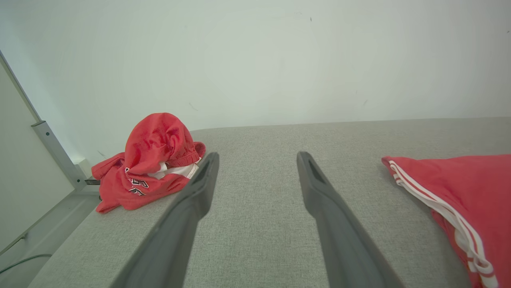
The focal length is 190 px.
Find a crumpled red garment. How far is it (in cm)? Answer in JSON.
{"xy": [153, 160], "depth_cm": 27.4}
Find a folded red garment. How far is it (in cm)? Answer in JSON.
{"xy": [459, 188], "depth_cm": 22.7}
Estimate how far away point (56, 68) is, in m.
0.67
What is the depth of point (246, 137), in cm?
46.3
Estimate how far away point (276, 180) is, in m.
0.31
